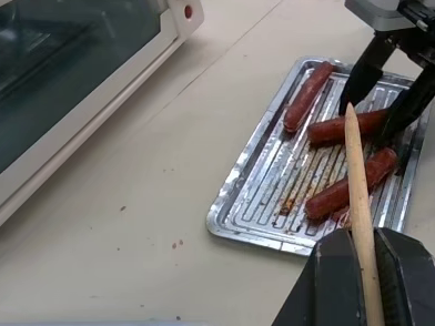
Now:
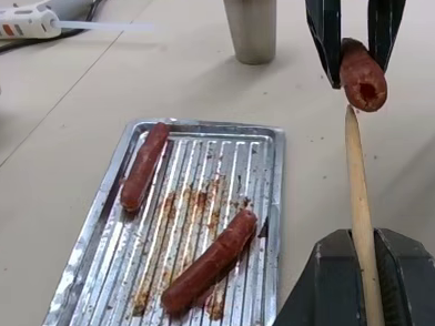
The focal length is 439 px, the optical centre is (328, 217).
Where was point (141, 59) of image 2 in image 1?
[316, 6]
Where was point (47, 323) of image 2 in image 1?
[215, 203]
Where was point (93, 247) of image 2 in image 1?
[257, 154]
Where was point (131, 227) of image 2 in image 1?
[288, 145]
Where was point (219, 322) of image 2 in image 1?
hidden
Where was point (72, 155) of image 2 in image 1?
[249, 80]
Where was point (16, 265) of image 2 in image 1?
[196, 158]
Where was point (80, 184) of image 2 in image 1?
[252, 104]
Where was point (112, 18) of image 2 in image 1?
out of view
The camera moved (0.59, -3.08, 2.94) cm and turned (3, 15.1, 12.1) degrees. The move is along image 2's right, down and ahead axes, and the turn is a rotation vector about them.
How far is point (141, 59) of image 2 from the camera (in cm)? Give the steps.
Match in image 1: (316, 6)
Lens distortion: small
Corrected for the turn = (316, 6) rotated by (-3, -15.1, -12.1) degrees = (155, 42)
Parallax in y = 42 - 59 = -17 px
Pixels from centre = 42 - 217 = -175 px
Depth = (focal length * move down - pixels from centre * move ahead) / parallax = (439 * (-3.08) - (-175) * 2.94) / (-17) = (-1352.12 - (-514.5)) / (-17) = -837.62 / (-17) = 49.3 cm
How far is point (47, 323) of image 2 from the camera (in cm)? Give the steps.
Match in image 1: (215, 203)
Lens distortion: small
Corrected for the turn = (215, 203) rotated by (-3, -15.1, -12.1) degrees = (82, 266)
Parallax in y = 266 - 323 = -57 px
Pixels from centre = 266 - 217 = 49 px
Depth = (focal length * move down - pixels from centre * move ahead) / parallax = (439 * (-3.08) - 49 * 2.94) / (-57) = (-1352.12 - 144.06) / (-57) = -1496.18 / (-57) = 26.2 cm
